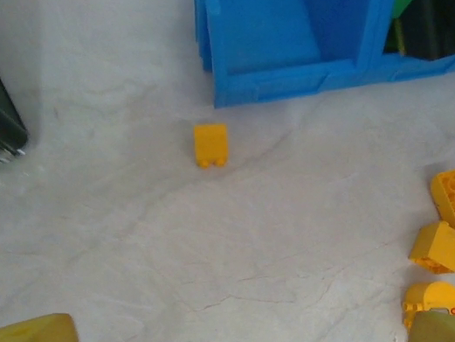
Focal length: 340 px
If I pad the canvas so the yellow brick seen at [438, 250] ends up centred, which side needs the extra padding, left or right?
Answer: Right
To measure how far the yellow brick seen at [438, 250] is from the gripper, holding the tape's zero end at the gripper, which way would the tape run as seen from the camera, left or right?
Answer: Right
